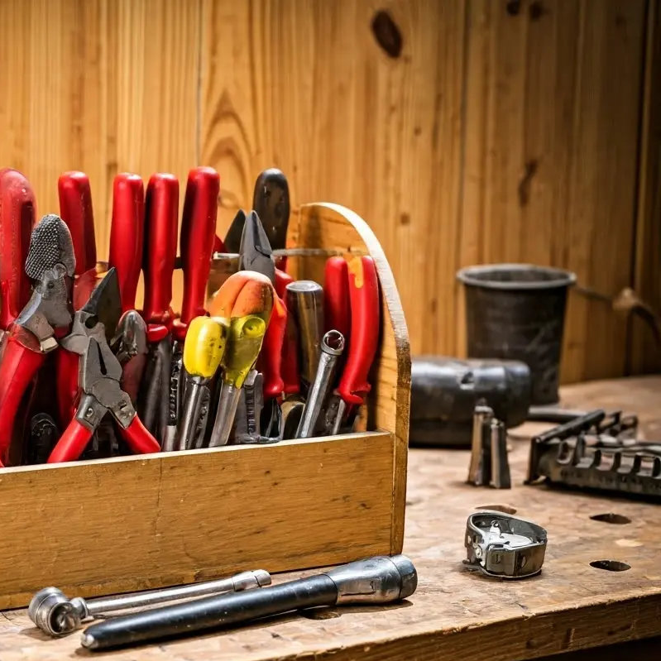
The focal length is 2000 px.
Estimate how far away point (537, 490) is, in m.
1.607
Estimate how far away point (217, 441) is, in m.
1.349
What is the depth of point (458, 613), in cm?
129.5
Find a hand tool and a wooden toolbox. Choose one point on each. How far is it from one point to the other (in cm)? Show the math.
Hand tool: at (262, 602), depth ≈ 127.2 cm
Wooden toolbox: at (11, 506), depth ≈ 127.7 cm
Difference across the image ≈ 17.1 cm
Depth difference = 127.7 - 127.2 = 0.5 cm
Distance = √(difference across the image² + depth difference²) = √(17.1² + 0.5²) = 17.1 cm
